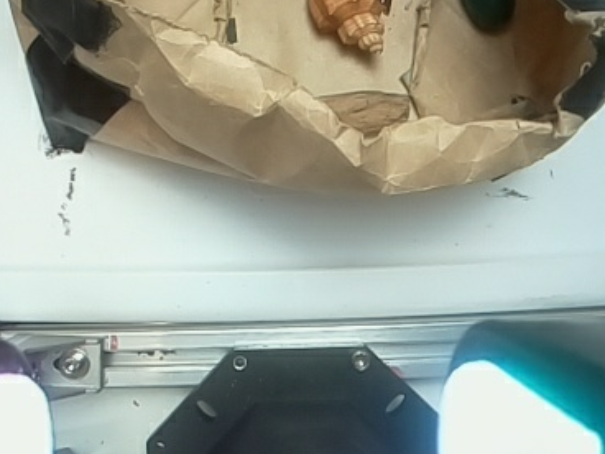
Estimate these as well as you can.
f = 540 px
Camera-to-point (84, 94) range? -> around 0.213 metres
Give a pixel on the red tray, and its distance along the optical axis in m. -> red tray not found
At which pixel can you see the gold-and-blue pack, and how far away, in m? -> can't see any gold-and-blue pack
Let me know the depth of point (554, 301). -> around 0.306 metres
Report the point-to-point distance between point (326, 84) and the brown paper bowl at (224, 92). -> around 0.132 metres
